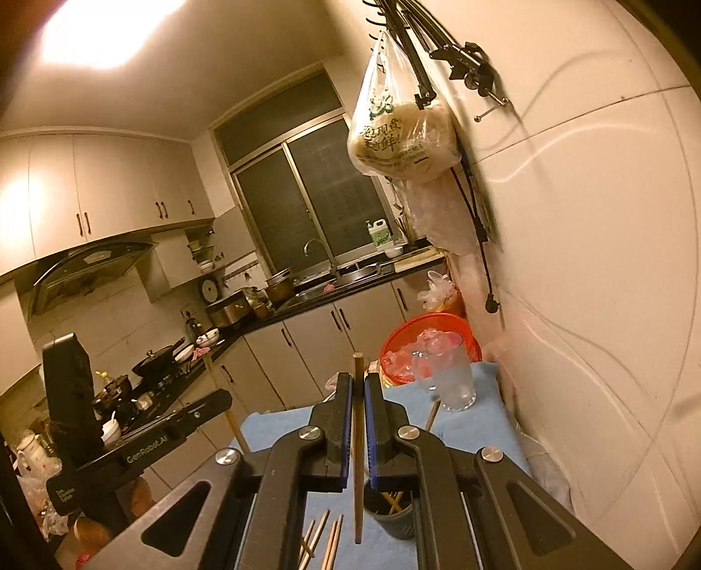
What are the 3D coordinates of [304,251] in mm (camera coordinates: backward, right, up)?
(-2177, -418, 481)

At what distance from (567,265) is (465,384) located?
303 millimetres

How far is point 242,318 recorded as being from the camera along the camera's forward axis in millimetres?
1760

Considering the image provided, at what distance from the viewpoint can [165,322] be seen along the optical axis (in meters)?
1.67

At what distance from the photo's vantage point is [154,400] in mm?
1022

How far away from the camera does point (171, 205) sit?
1.53 meters

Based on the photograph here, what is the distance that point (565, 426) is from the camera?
1.128 feet

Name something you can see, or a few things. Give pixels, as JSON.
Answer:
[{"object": "clear glass mug", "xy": [451, 377]}]

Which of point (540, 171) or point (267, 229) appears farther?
point (267, 229)

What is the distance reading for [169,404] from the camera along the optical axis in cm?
102.3

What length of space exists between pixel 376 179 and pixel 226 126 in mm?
1486

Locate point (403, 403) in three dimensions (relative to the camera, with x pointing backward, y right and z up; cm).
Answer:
(-58.9, 11.2, -21.5)

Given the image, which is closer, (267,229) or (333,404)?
(333,404)

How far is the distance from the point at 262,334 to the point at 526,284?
1.64 metres

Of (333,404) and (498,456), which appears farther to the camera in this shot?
(333,404)

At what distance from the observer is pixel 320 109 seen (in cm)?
172.5

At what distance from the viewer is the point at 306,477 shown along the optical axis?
0.07m

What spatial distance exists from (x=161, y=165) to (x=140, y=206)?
49.2 cm
